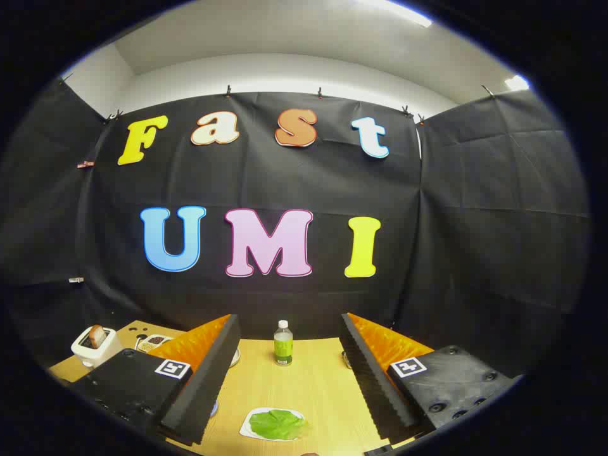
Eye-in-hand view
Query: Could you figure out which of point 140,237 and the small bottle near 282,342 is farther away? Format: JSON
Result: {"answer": "point 140,237"}
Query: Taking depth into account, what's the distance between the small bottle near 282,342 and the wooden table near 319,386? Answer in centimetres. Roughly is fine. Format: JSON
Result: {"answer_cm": 21}
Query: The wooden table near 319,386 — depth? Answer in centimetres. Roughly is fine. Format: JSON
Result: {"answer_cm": 44}
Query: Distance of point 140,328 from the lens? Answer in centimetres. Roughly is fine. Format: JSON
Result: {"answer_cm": 64}
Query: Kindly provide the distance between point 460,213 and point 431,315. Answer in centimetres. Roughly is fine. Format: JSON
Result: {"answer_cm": 56}
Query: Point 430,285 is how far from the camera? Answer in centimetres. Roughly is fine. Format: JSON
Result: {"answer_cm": 82}
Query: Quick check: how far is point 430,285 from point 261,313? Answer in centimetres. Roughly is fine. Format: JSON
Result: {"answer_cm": 79}
